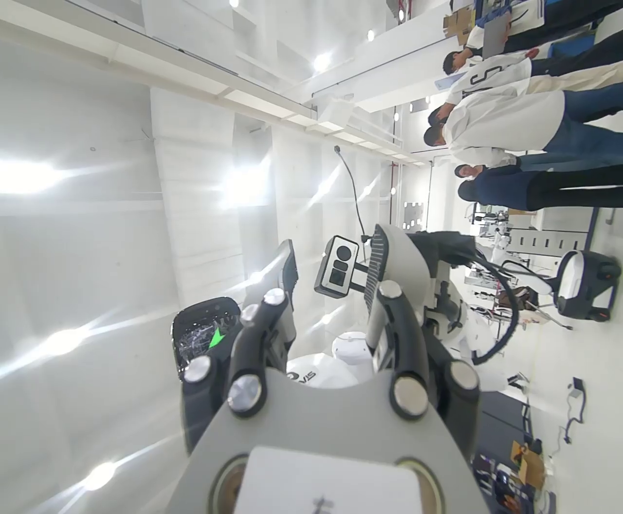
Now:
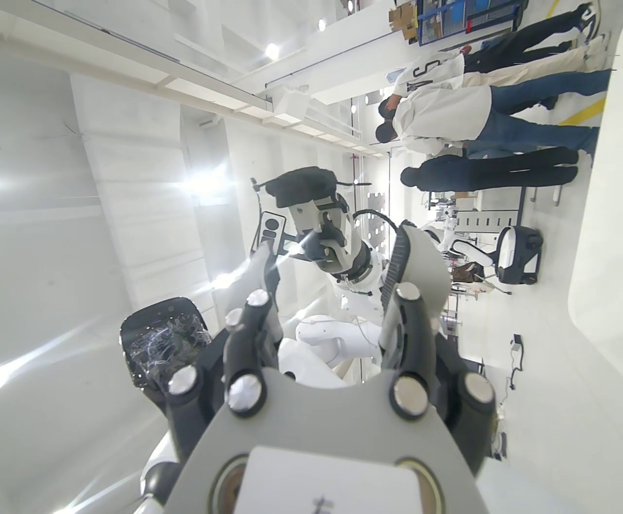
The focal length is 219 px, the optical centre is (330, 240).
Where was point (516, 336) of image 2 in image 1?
[576, 380]
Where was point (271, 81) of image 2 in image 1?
[318, 91]
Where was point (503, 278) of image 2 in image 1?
[564, 310]
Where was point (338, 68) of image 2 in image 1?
[385, 77]
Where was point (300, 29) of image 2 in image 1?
[349, 40]
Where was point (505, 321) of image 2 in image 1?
[562, 361]
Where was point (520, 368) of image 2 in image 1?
[579, 419]
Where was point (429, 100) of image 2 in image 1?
[487, 107]
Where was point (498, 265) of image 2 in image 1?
[558, 294]
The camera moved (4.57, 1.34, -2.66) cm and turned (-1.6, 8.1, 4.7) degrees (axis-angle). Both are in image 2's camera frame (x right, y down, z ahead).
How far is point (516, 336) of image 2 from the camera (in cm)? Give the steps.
Same point in image 1: (576, 380)
Lens distortion: small
Without the rotation = (576, 380) rotated by (1.6, -8.1, -4.7) degrees = (521, 338)
Disparity in x = 521 - 516 = 5 px, too small to triangulate
Depth by eye ≈ 291.8 cm
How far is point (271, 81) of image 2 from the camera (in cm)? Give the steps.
Same point in image 1: (318, 91)
Lens distortion: small
Without the rotation = (318, 91) rotated by (1.6, -8.1, -4.7) degrees = (273, 81)
Disparity in x = 273 - 271 = 2 px, too small to triangulate
Depth by eye ≈ 552.5 cm
